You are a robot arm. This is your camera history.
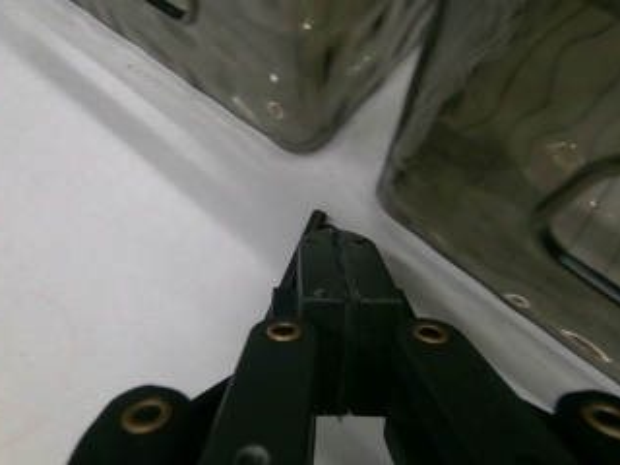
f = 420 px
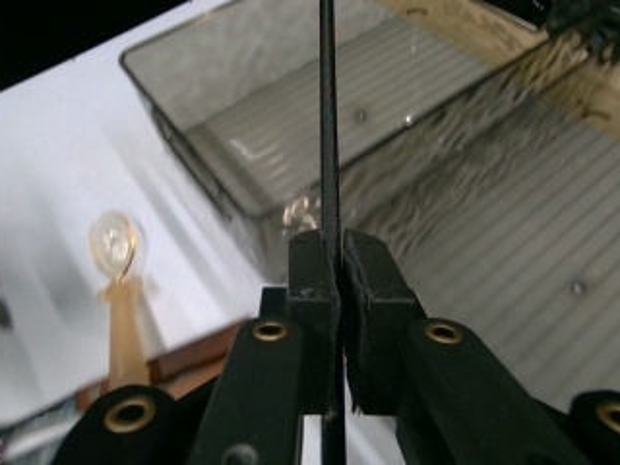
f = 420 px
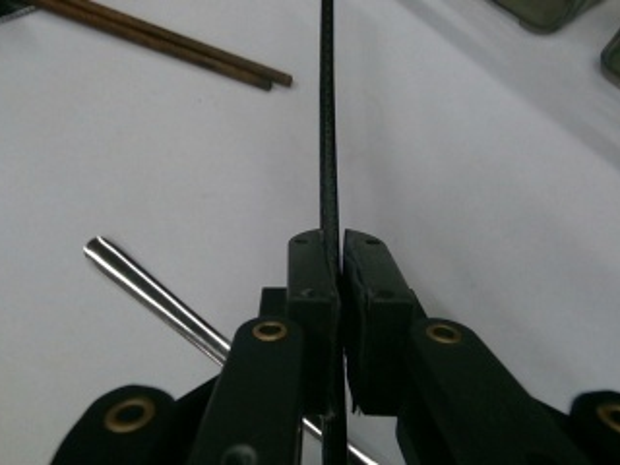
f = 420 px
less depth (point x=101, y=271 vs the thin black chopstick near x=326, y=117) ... the thin black chopstick near x=326, y=117
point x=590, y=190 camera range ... 15 centimeters
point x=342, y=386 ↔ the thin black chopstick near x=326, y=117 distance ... 7 centimeters
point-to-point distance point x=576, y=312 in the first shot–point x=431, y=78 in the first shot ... 6 centimeters
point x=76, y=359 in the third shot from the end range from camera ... 10 centimeters
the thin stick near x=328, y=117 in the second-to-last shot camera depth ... 12 centimeters
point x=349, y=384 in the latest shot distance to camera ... 9 centimeters
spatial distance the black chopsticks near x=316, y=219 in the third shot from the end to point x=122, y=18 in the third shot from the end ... 9 centimeters
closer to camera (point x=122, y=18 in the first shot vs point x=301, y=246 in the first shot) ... point x=301, y=246 in the first shot
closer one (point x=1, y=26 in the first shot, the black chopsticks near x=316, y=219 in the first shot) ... the black chopsticks near x=316, y=219 in the first shot
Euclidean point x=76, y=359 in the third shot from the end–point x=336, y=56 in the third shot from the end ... 10 centimeters
